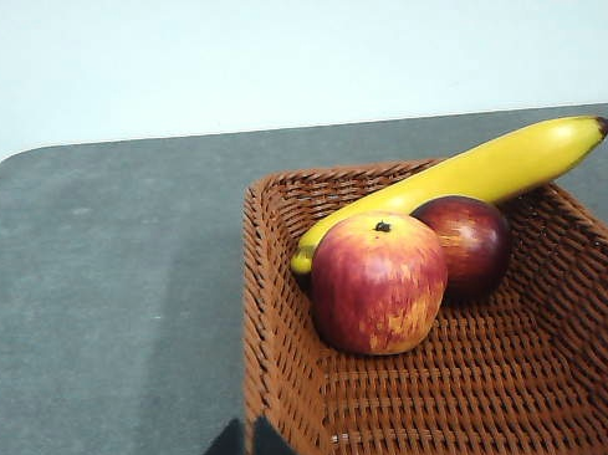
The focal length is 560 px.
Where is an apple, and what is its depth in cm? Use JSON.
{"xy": [379, 270], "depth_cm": 27.3}
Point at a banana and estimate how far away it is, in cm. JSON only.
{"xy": [520, 160], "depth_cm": 33.6}
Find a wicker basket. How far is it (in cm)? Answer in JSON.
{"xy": [486, 440], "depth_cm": 25.6}
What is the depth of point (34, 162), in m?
0.673
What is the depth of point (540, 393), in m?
0.279
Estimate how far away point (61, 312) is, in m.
0.380
